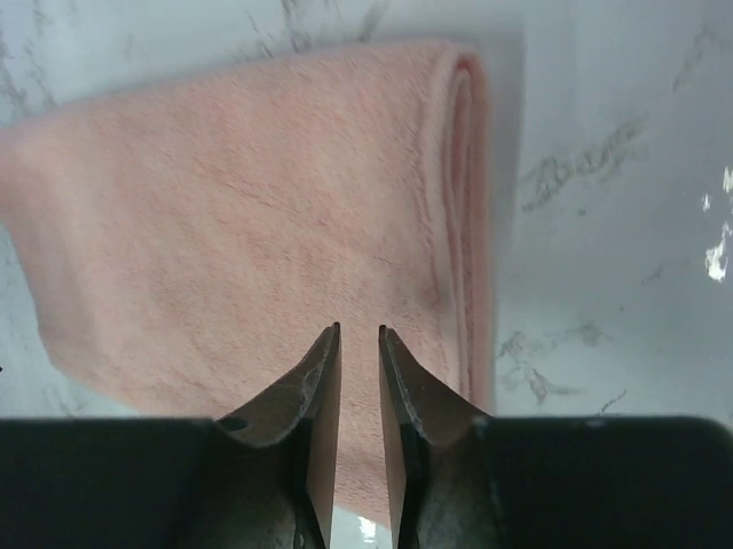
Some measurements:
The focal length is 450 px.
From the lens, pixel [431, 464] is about 5cm away.
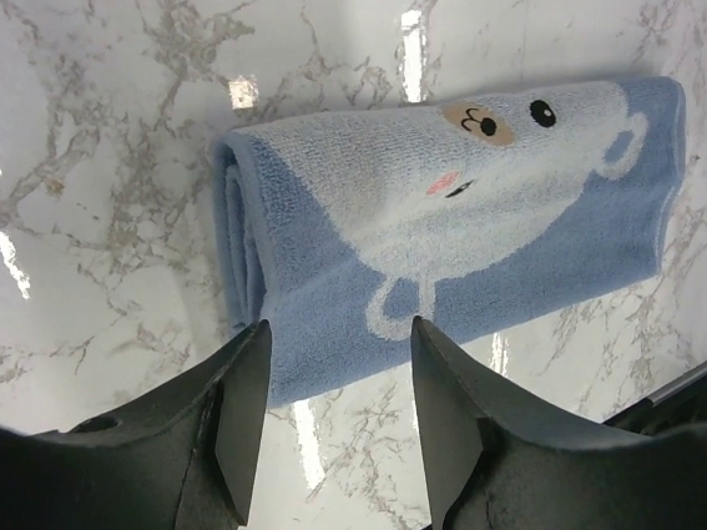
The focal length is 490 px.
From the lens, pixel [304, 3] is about 17cm away.
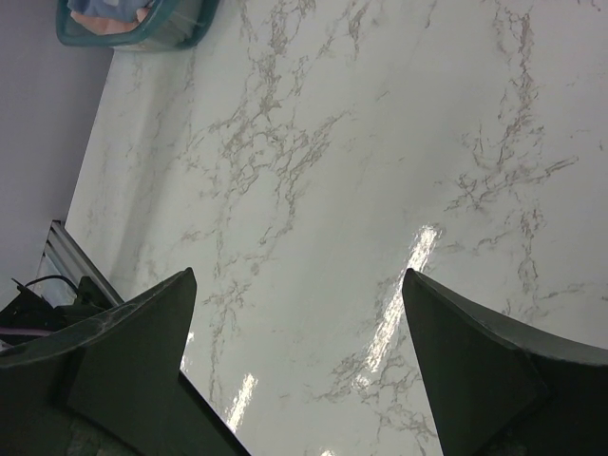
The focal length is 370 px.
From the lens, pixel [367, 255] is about 32cm away.
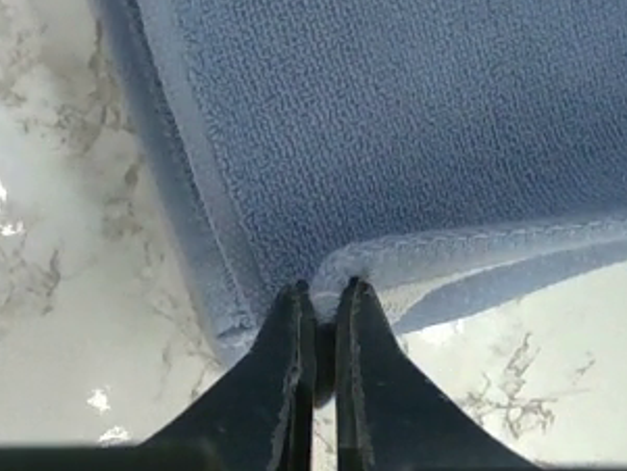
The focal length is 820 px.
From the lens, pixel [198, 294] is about 19cm away.
